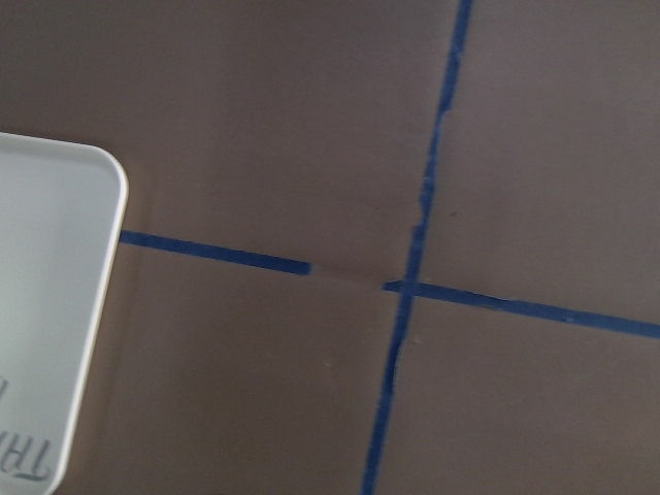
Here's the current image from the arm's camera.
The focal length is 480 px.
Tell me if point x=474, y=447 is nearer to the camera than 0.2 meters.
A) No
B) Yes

A

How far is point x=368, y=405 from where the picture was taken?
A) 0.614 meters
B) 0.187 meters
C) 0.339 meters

C

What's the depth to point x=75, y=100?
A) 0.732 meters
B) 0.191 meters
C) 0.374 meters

C

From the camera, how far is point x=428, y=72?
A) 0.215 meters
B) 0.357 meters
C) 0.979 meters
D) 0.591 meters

B

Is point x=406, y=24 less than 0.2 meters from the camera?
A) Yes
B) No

B

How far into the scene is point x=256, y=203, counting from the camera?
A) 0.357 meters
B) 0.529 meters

A

